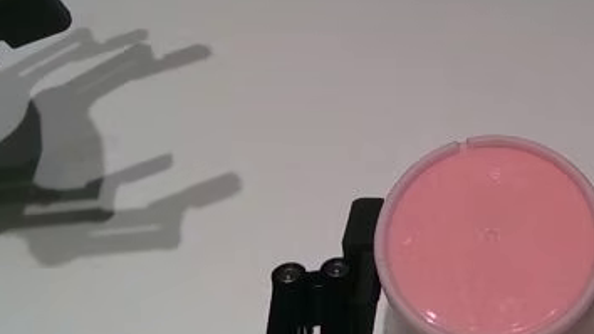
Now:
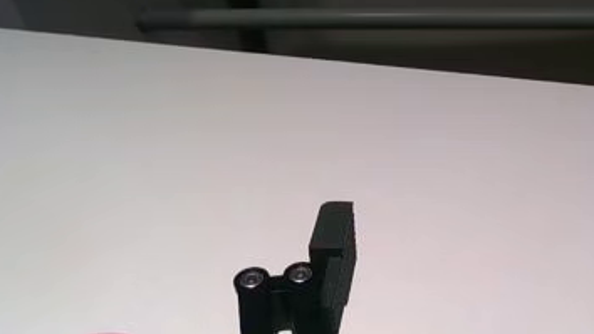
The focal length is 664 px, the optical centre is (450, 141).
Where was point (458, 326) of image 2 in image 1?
out of view
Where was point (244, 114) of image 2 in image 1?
out of view
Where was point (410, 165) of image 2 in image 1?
out of view
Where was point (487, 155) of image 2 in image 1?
out of view
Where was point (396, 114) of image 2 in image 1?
out of view
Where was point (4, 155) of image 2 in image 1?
out of view
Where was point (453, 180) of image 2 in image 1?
out of view
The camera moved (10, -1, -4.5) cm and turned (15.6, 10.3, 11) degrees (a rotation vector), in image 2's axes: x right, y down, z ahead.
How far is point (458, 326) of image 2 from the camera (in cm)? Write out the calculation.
Same point in image 1: out of view, so can't triangulate
Estimated depth ≈ 29.6 cm
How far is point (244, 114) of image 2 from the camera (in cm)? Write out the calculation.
Same point in image 1: out of view, so can't triangulate
Estimated depth ≈ 42.7 cm
